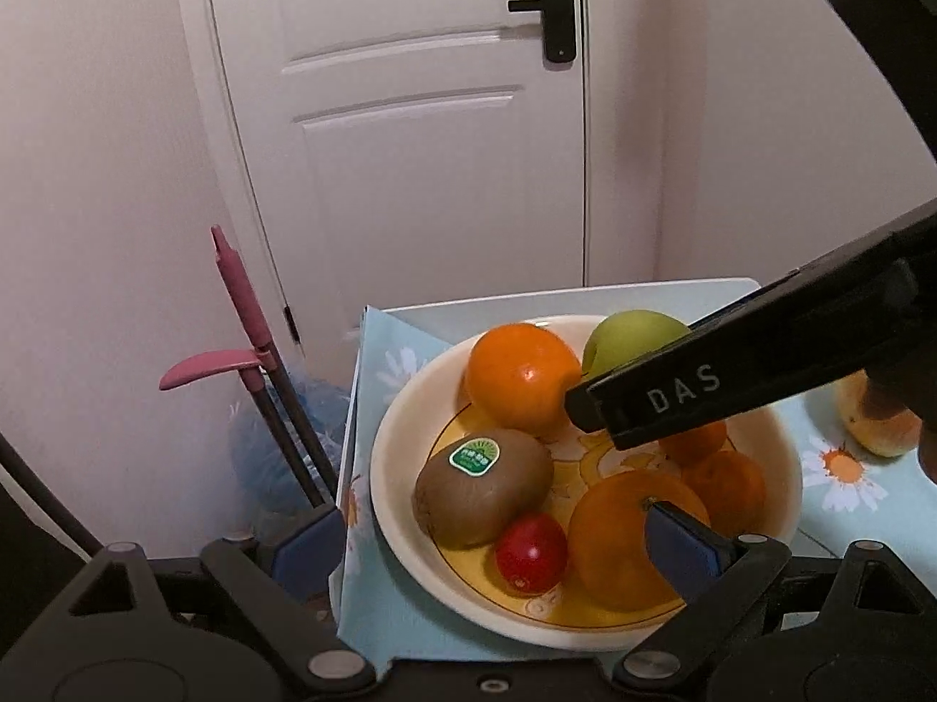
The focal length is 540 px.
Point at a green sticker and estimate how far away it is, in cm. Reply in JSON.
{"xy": [474, 457], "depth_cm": 22.2}
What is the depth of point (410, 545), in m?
0.20
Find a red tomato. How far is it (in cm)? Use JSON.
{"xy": [531, 553], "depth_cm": 20.0}
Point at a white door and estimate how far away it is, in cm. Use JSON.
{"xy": [395, 88], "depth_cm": 96.7}
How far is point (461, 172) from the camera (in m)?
1.11
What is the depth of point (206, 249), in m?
0.97
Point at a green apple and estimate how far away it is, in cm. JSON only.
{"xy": [626, 341], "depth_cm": 19.9}
